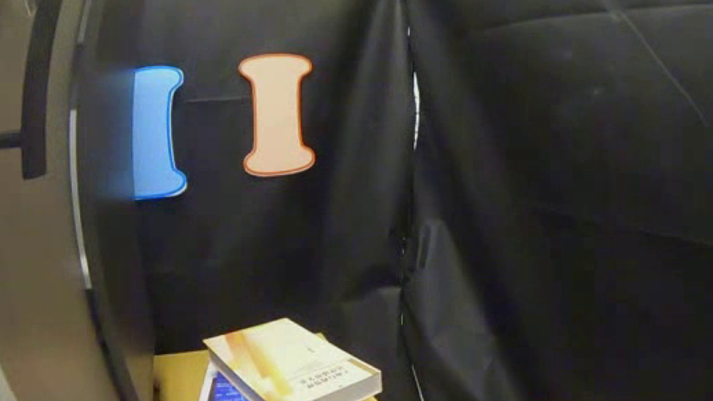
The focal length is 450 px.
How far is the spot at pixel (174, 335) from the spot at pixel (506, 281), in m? Around 0.716 metres, point to point.
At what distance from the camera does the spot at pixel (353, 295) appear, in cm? 106.8 centimetres from the camera.
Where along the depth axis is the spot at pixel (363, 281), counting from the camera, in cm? I'd estimate 106.2 centimetres.
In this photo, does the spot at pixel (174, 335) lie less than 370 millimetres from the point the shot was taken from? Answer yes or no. No
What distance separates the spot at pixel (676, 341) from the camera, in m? I'd say 0.488 metres.
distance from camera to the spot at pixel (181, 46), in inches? Approximately 33.0 inches.
